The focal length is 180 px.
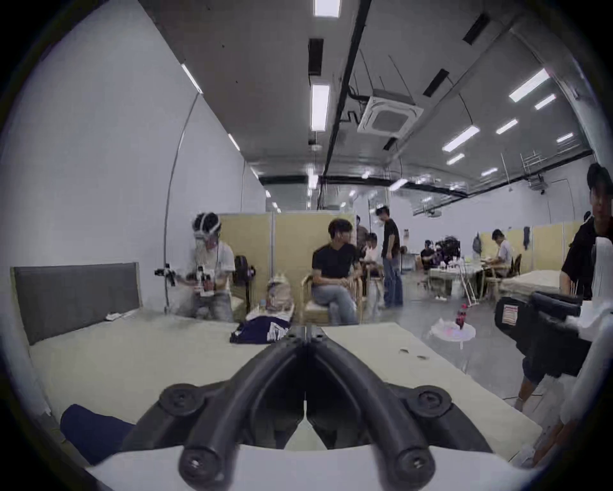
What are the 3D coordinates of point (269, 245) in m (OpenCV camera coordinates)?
(-0.440, -0.011, 2.137)

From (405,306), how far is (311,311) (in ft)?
7.114

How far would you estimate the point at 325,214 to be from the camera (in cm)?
213.8

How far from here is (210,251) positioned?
1.434m

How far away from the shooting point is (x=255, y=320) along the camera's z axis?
3.315ft

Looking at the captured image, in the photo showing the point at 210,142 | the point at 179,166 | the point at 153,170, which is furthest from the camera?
the point at 210,142

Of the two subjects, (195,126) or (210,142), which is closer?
(195,126)

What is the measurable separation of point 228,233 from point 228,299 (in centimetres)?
98.2

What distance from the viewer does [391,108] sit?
7.578 ft

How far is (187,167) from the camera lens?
70.77 inches

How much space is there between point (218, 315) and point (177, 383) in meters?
0.874

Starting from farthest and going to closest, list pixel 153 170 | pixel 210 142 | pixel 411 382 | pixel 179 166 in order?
pixel 210 142 > pixel 179 166 > pixel 153 170 > pixel 411 382

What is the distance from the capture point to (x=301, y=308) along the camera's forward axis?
1605mm

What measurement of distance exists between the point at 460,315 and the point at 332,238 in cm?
130.9

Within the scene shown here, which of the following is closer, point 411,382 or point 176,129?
point 411,382

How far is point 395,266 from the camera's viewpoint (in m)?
2.909

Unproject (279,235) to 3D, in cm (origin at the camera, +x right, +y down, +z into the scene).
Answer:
(-32.2, -13.4, 214.9)

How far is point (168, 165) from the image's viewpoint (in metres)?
1.442

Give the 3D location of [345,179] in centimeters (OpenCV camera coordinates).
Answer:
(159.9, -272.1, 692.6)

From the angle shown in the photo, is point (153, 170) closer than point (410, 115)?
Yes

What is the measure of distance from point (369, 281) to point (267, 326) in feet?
8.542

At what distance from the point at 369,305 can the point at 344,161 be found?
246.32 inches

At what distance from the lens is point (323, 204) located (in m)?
7.507
